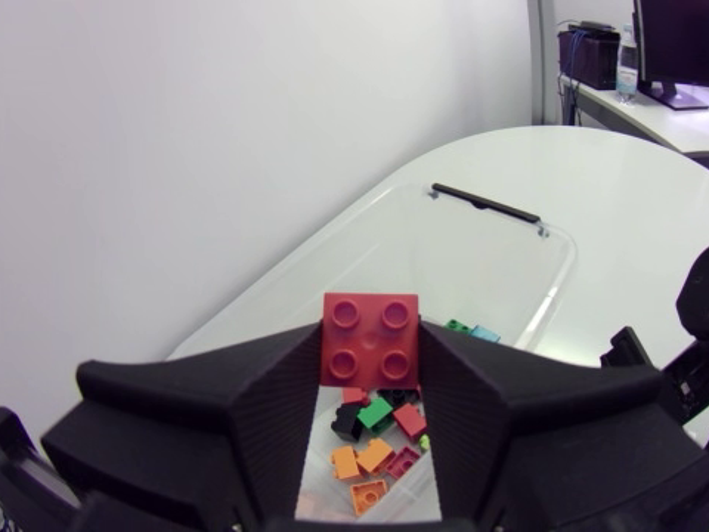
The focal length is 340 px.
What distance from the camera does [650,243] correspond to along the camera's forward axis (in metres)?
0.379

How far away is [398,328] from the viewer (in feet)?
0.327

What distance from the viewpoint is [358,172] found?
0.635 metres

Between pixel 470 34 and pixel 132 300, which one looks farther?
pixel 470 34

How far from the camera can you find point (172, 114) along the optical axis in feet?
1.176

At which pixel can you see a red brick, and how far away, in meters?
(371,340), 0.101 meters

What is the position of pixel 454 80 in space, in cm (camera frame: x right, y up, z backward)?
(25.5, 47.5, -74.0)

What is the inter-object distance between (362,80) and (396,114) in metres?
0.122

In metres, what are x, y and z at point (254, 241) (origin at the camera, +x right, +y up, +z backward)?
(-0.163, 0.038, -0.530)

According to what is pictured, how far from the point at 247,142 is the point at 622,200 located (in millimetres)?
657

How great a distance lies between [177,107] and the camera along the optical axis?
0.361 m

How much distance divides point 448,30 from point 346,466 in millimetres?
890

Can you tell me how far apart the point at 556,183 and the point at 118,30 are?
0.744 metres

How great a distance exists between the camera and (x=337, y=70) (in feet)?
1.671

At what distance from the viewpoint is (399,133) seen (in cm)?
67.6

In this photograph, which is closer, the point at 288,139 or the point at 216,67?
the point at 216,67

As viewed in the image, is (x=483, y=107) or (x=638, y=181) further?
(x=483, y=107)

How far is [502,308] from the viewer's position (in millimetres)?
306
